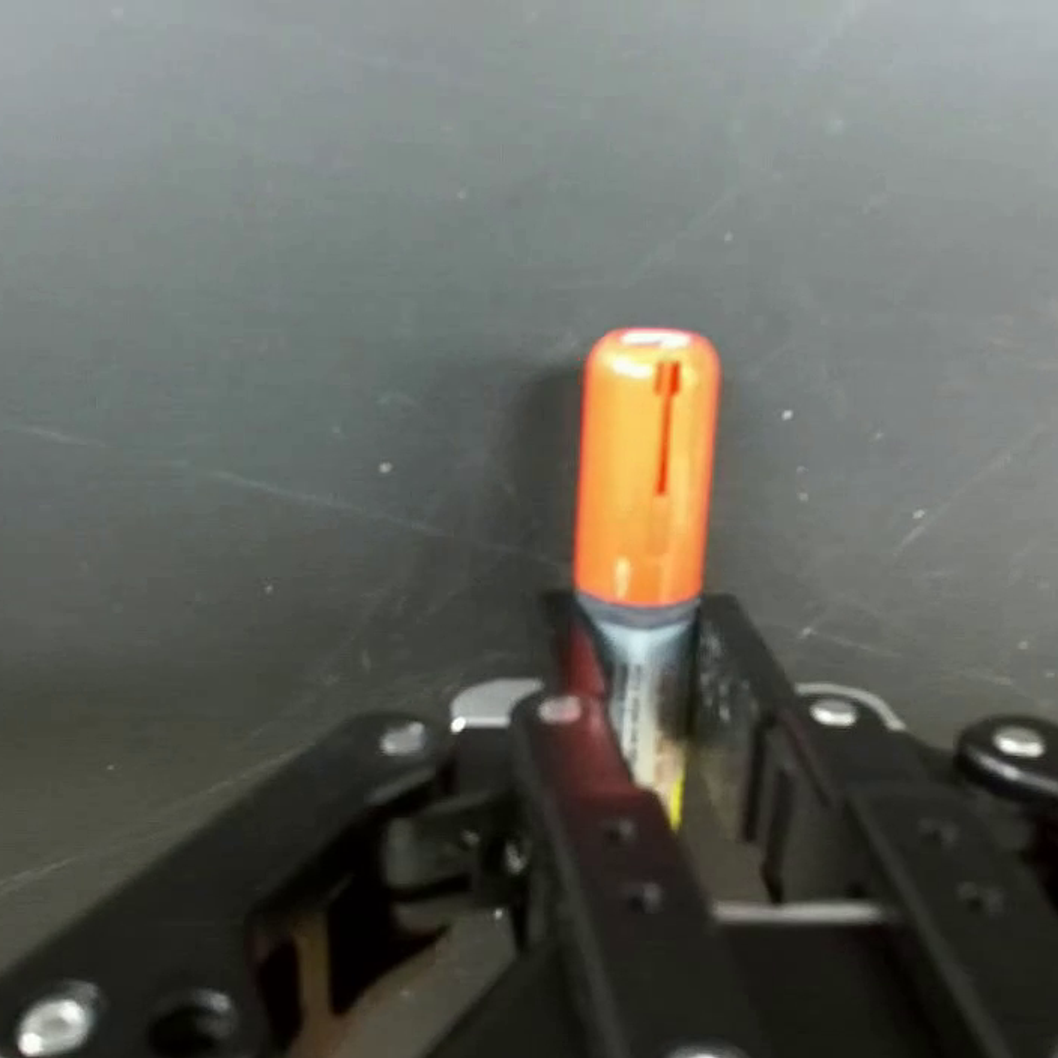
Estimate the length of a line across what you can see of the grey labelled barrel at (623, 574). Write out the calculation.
Physical size ≈ 1.9 cm
Endpoints: (573, 572), (702, 579)
Size in the image = sqrt((702 - 573)^2 + (579 - 572)^2) = 129 px
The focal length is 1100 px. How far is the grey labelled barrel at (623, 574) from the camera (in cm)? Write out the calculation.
Depth = focal length * physical size / size in the image = 1100 * 1.9 / 129 = 16.2 cm
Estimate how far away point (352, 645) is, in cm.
18.8
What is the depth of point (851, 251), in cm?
16.9
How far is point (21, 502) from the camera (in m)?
0.179
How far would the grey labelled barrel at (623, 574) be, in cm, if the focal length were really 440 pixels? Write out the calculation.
Depth = focal length * physical size / size in the image = 440 * 1.9 / 129 = 6.5 cm
